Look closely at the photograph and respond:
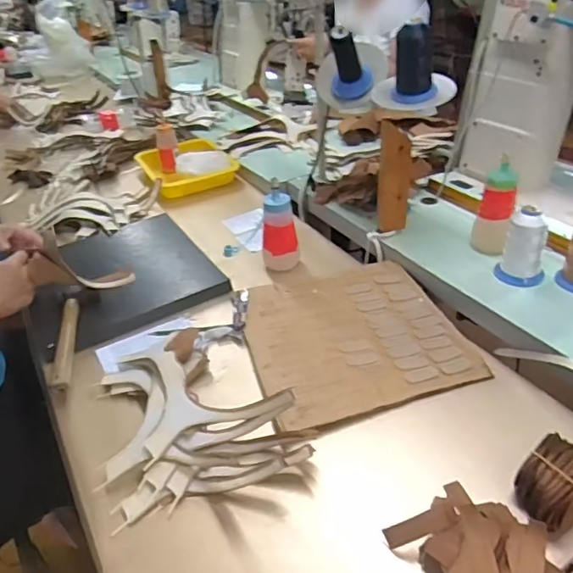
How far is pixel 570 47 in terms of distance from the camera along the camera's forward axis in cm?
87.0

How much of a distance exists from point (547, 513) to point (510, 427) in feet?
0.417

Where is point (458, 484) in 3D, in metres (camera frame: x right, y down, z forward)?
(0.178, 0.205, 0.554)

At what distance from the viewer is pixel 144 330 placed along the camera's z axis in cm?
79.1

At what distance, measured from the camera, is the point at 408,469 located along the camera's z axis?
1.928 feet

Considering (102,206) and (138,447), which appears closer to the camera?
(138,447)

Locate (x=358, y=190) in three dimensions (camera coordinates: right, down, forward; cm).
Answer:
(13.0, -17.5, 97.2)

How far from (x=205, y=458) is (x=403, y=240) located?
0.554 m

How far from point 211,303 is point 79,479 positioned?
32.5 centimetres

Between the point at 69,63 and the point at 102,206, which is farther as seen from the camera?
the point at 69,63

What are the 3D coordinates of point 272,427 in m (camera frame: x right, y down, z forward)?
(-0.017, 0.167, 0.633)

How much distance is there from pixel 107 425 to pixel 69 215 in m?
0.536

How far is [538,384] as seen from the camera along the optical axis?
2.149ft

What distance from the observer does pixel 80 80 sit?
6.959 feet

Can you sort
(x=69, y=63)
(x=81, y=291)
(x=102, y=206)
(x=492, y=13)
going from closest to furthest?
(x=81, y=291) < (x=492, y=13) < (x=102, y=206) < (x=69, y=63)

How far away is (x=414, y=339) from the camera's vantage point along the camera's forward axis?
74.2cm

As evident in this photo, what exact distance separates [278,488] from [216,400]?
14.9cm

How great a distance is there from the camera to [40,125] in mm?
1572

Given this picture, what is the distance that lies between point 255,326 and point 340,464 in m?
0.250

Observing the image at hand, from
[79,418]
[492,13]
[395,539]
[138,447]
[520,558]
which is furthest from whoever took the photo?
[492,13]

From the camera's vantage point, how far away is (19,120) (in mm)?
1653

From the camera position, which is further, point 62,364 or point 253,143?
point 253,143

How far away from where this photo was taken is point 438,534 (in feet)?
1.609
